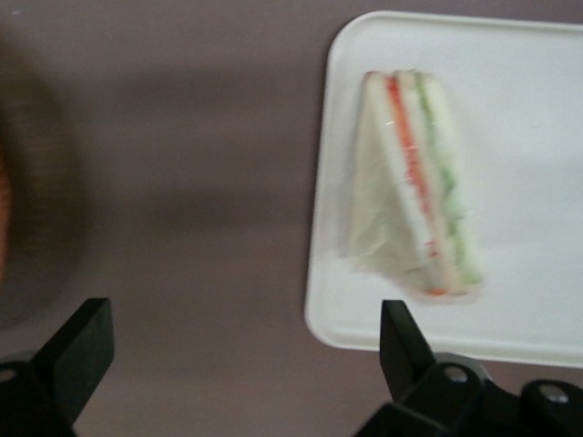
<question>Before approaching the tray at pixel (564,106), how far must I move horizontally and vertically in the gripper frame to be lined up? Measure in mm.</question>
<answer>right 211, up 62</answer>
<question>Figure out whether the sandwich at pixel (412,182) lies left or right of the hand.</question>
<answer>right</answer>
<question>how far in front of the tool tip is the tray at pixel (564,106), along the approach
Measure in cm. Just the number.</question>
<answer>16.8</answer>
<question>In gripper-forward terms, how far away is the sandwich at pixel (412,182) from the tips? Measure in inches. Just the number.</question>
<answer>6.7</answer>
